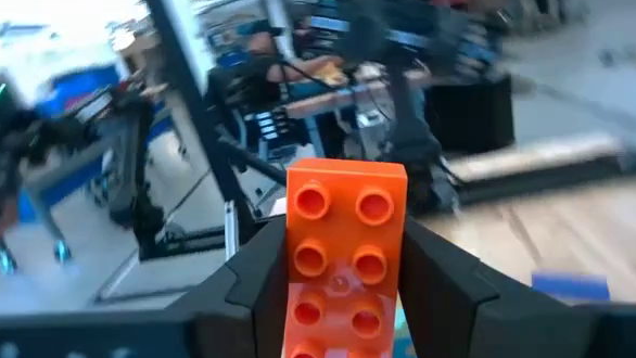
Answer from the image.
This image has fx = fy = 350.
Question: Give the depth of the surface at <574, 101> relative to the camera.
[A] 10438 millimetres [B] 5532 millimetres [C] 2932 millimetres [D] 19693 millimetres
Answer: C

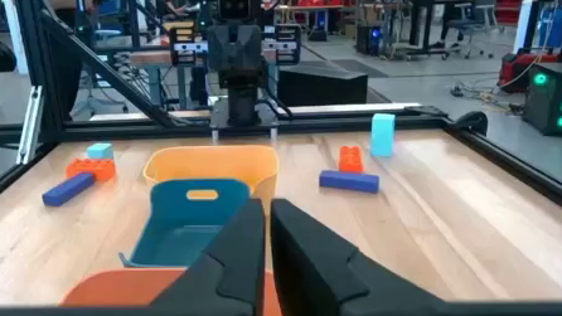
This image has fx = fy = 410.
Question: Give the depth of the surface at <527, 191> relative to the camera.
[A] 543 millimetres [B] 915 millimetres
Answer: A

